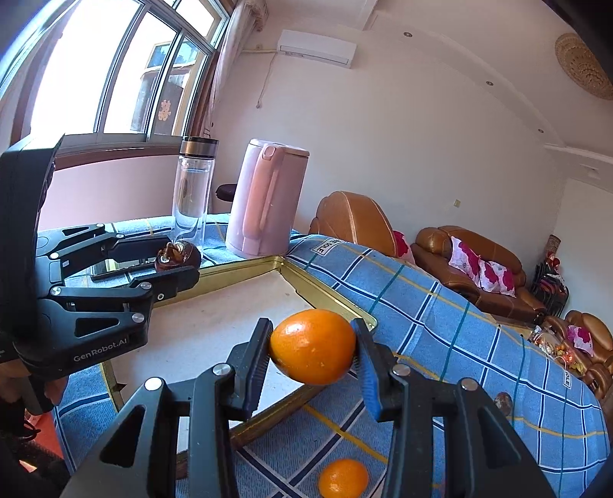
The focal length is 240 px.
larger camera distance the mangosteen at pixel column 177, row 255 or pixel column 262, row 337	mangosteen at pixel column 177, row 255
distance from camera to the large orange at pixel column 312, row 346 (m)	0.09
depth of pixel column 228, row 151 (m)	2.24
